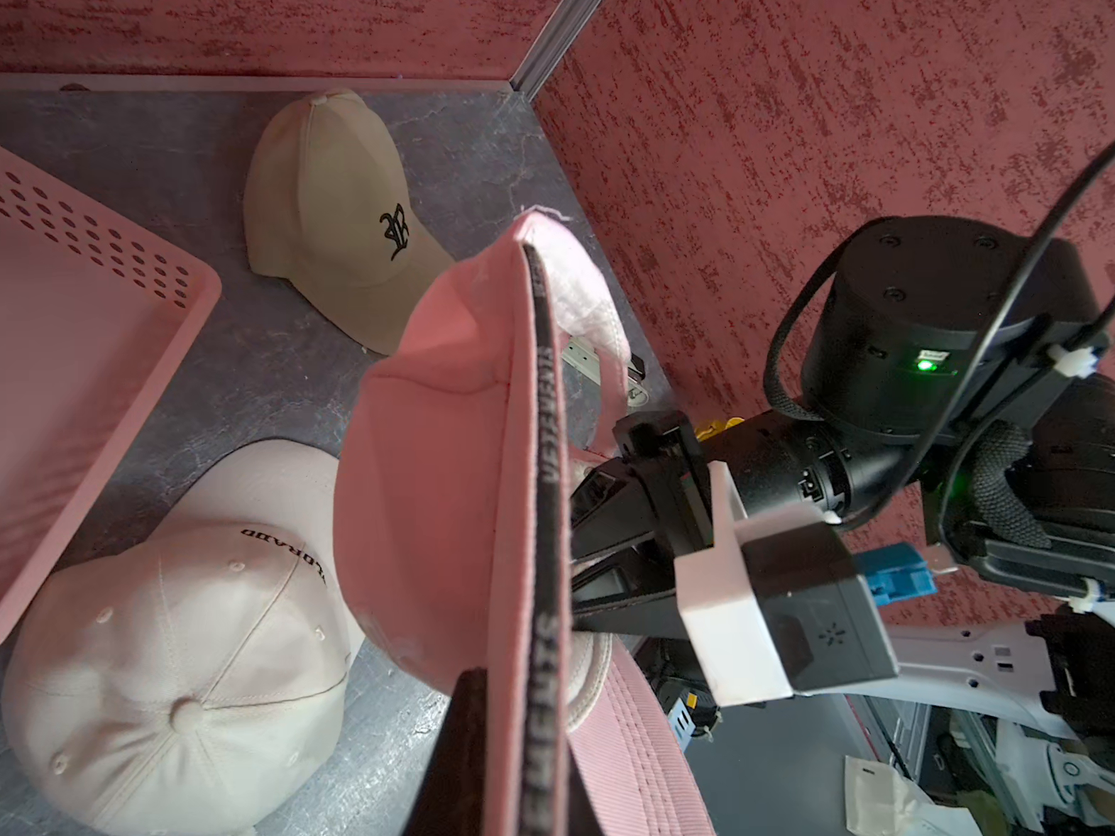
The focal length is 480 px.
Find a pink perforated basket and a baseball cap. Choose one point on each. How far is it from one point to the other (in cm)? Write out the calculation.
Pink perforated basket: at (16, 317), depth ~ 34.0 cm
Baseball cap: at (338, 234), depth ~ 43.5 cm
Difference across the image ~ 21.7 cm
Depth difference = 43.5 - 34.0 = 9.5 cm
Total distance = sqrt(difference across the image**2 + depth difference**2) = sqrt(21.7**2 + 9.5**2) = 23.7 cm
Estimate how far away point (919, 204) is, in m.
0.53
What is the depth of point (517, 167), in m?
0.70
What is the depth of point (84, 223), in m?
0.33
